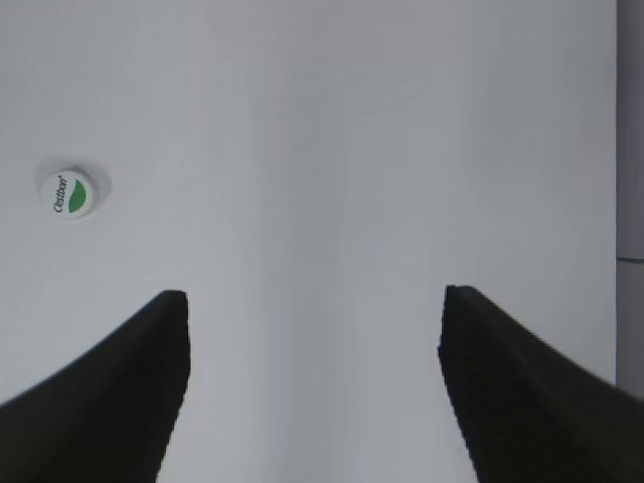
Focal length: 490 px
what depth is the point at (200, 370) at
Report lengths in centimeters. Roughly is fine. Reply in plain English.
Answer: About 34 cm.
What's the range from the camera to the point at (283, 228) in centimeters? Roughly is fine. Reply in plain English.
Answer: 34 cm.
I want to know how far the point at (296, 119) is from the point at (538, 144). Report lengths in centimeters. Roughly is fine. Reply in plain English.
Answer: About 19 cm, straight-line.
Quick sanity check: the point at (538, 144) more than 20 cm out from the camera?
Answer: Yes
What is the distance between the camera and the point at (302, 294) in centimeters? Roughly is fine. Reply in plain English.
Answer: Roughly 35 cm from the viewpoint.
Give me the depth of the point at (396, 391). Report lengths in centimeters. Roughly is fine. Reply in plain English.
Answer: Estimated at 37 cm.
